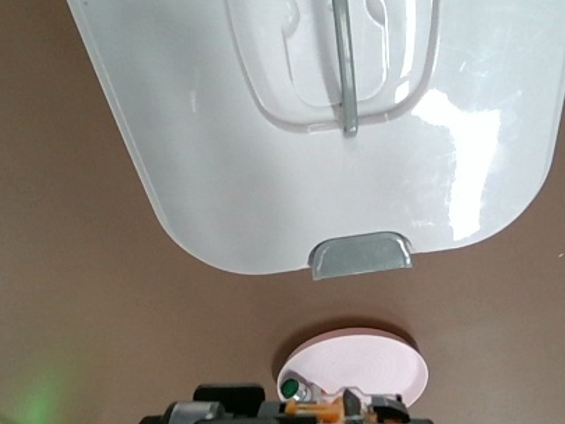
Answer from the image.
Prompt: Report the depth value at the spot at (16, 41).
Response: 420 mm

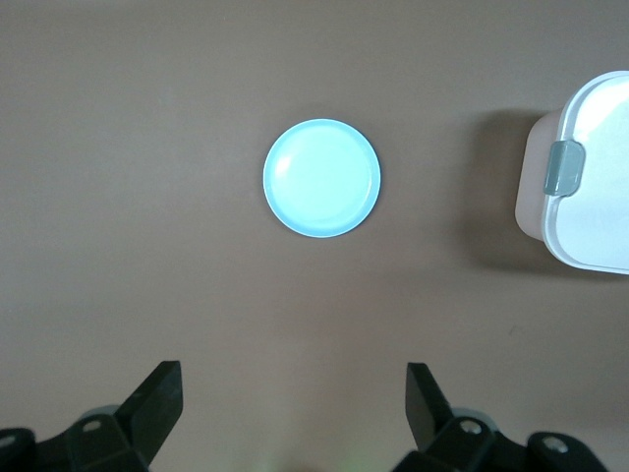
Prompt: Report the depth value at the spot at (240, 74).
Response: 603 mm

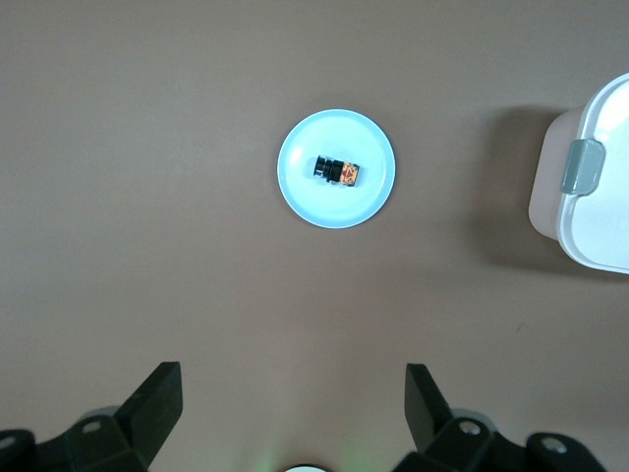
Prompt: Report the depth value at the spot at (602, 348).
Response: 648 mm

